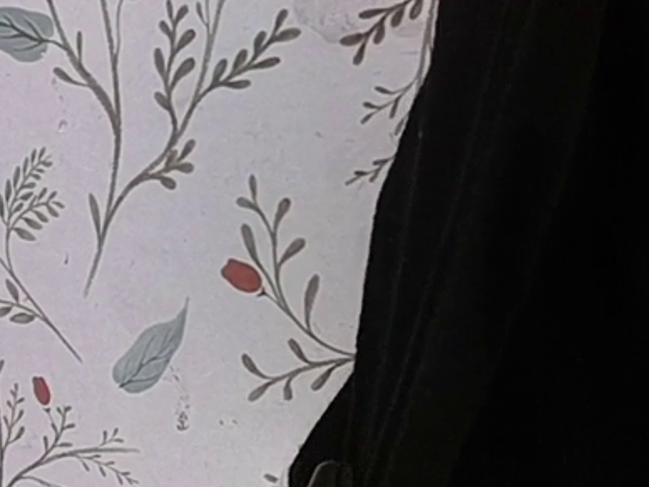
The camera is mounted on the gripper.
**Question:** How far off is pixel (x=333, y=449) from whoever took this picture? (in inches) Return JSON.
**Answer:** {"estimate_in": 5.8}

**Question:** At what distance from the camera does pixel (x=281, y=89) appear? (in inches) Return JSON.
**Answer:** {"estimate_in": 5.5}

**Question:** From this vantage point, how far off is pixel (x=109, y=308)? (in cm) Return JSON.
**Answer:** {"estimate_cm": 14.5}

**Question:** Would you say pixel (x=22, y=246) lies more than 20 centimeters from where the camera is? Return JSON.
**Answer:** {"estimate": false}

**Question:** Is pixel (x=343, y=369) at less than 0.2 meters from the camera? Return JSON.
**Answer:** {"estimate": true}

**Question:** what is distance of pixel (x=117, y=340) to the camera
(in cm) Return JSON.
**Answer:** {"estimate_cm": 14.6}

